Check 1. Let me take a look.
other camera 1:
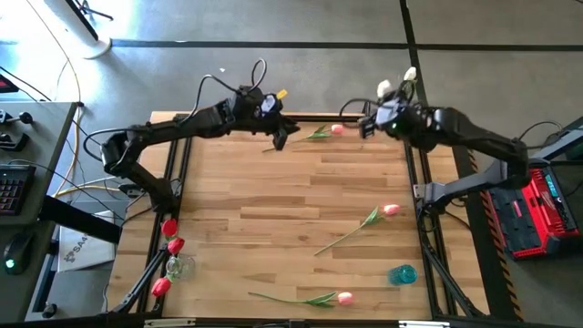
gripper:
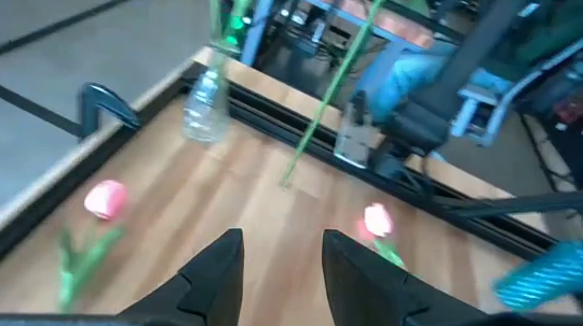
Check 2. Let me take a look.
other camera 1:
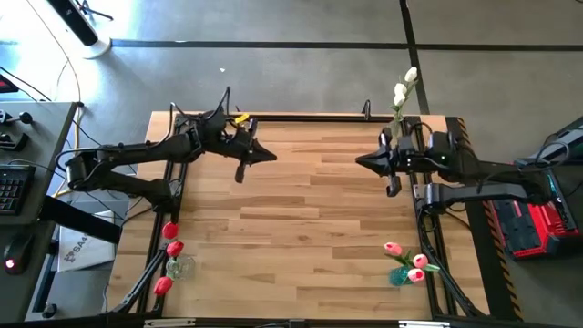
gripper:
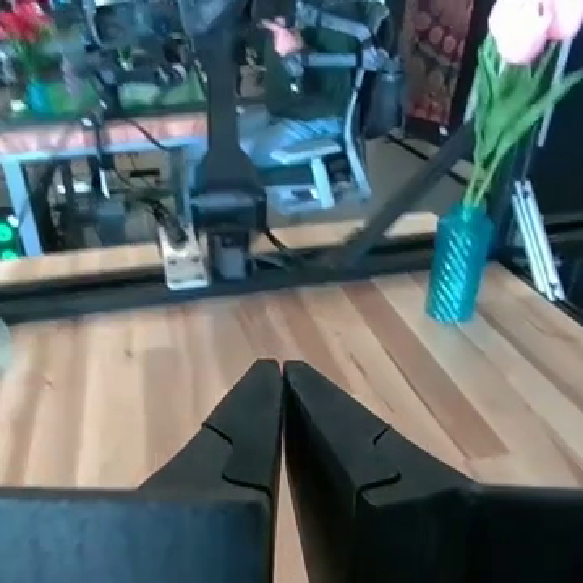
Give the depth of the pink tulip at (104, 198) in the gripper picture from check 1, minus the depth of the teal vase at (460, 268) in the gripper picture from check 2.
-0.181 m

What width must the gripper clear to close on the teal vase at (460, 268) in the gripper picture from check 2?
~0.053 m

